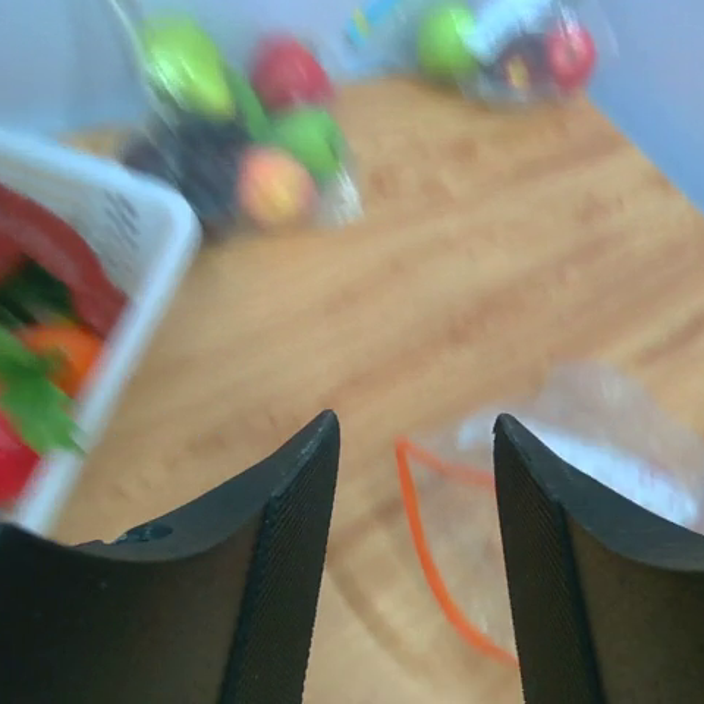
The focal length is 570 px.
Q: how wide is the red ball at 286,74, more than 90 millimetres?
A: no
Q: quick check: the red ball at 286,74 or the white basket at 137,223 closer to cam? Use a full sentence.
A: Weighing the red ball at 286,74 against the white basket at 137,223 for camera distance, the nearer is the white basket.
